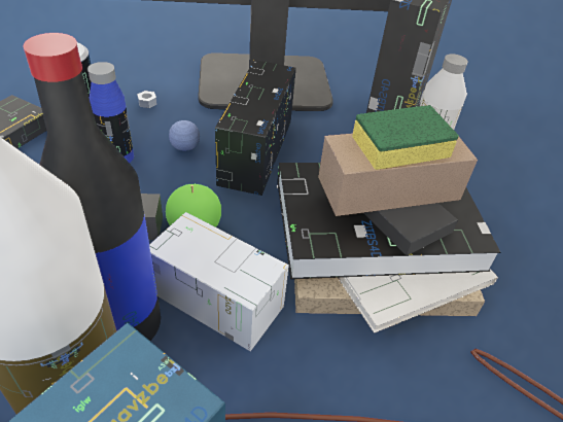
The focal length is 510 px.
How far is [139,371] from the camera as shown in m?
0.271

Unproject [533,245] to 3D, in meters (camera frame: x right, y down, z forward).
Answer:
(0.321, 0.044, 0.638)

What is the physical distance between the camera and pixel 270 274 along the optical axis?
0.487 m

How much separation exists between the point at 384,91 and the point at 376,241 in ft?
1.024

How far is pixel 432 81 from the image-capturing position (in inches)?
26.98

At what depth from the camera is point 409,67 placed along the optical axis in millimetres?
708

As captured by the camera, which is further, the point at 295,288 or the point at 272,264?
the point at 295,288

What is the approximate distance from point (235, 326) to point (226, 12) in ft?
2.556

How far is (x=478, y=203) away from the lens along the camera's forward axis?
688 mm

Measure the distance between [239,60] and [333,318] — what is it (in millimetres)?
542

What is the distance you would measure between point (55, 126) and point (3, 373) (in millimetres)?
162

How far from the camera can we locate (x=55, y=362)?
333mm

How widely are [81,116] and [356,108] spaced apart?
57.1 cm

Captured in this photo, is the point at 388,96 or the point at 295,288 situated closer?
the point at 295,288

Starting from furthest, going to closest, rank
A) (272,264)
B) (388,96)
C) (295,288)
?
(388,96), (295,288), (272,264)

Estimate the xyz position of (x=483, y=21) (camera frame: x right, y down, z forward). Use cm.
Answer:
(45.8, -43.1, 113.3)

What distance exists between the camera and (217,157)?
64.1 cm

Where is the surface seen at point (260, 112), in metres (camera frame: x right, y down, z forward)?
(-0.026, -0.124, 0.637)

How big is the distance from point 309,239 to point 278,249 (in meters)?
0.092

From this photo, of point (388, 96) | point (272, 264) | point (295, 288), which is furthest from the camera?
point (388, 96)

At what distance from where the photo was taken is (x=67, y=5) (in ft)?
3.376

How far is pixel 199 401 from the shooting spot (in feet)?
0.856
